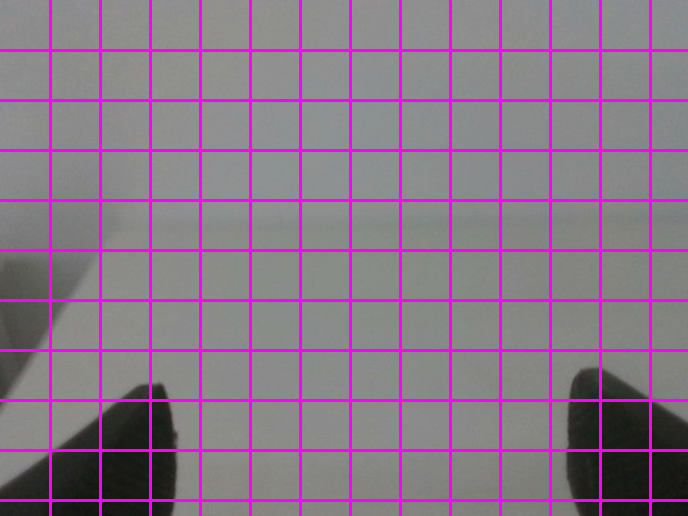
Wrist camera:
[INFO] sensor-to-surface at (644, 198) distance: 0.67 meters
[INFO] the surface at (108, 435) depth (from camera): 0.10 meters
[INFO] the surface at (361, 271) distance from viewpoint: 0.59 meters
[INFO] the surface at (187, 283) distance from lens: 0.58 meters
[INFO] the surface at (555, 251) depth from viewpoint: 0.62 meters
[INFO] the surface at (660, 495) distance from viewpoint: 0.09 meters
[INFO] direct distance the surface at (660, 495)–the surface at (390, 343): 0.41 meters
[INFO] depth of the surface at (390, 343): 0.50 meters
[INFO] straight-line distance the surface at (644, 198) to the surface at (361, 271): 0.32 meters
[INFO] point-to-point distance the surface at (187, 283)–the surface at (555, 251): 0.35 meters
